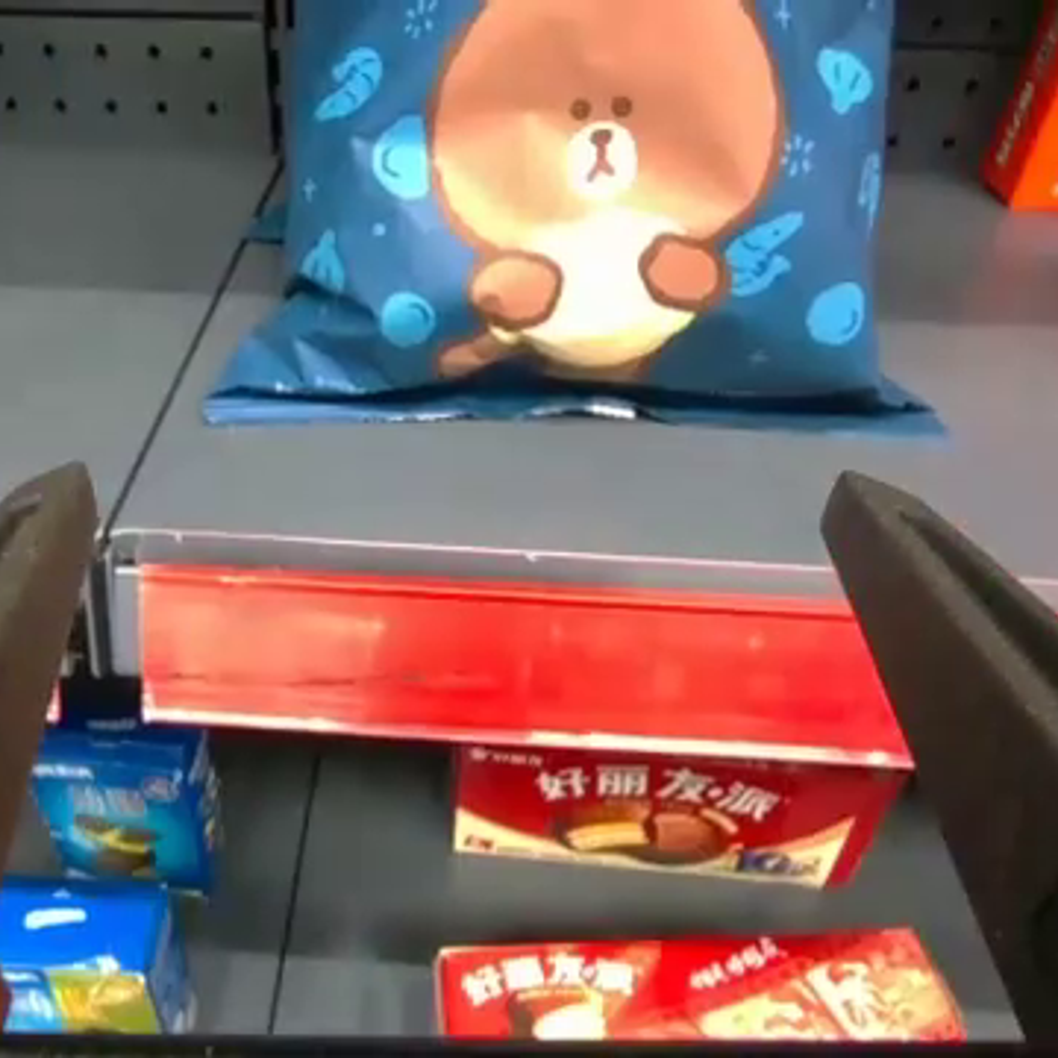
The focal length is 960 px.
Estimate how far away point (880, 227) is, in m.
0.407
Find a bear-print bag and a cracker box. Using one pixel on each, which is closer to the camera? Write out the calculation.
Bear-print bag: pixel (583, 166), depth ≈ 23.6 cm
Cracker box: pixel (759, 821), depth ≈ 56.0 cm
Depths: 23.6 < 56.0
Closer: bear-print bag
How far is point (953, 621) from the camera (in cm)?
9.4
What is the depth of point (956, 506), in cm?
25.1
